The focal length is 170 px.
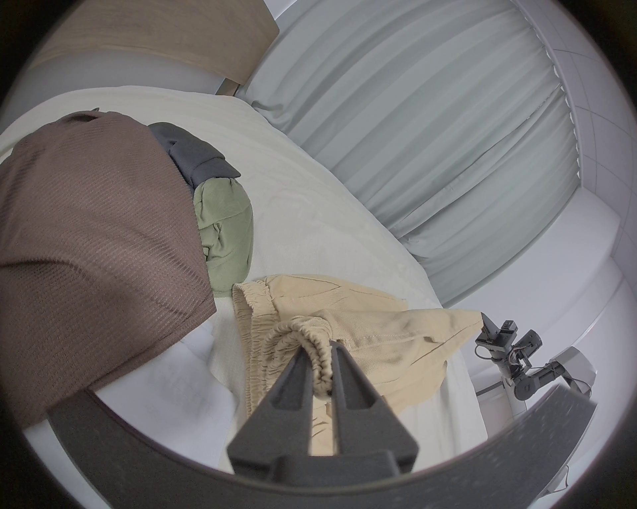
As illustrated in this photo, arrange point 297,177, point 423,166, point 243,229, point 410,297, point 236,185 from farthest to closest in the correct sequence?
1. point 423,166
2. point 410,297
3. point 297,177
4. point 236,185
5. point 243,229

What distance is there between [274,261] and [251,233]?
4.7cm

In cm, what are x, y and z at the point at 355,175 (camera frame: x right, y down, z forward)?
(23.6, -51.2, 103.3)

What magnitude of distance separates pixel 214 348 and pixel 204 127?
16.71 inches

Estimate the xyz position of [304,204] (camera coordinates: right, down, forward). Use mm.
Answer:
(-32, -118, 393)

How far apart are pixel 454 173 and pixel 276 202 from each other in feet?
4.30

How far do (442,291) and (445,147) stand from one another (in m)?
1.46

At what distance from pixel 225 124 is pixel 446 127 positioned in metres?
1.20

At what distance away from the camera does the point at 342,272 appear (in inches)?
12.77

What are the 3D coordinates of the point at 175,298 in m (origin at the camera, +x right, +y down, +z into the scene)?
(-0.091, 0.027, 0.088)

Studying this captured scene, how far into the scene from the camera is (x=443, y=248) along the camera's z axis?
130.2cm

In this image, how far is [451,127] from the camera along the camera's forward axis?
744mm

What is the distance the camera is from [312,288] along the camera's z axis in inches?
8.65

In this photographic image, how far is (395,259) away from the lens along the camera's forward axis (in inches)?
30.56

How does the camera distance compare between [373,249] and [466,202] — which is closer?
[373,249]

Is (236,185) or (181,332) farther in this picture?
(236,185)

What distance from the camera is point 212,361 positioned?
0.352 feet

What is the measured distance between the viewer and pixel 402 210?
1.19m

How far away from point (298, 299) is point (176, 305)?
4.90 inches

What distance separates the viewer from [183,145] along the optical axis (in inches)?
5.57

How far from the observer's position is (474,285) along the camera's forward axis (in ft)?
5.05

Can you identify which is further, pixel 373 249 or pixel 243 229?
pixel 373 249

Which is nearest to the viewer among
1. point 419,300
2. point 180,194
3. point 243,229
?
point 180,194
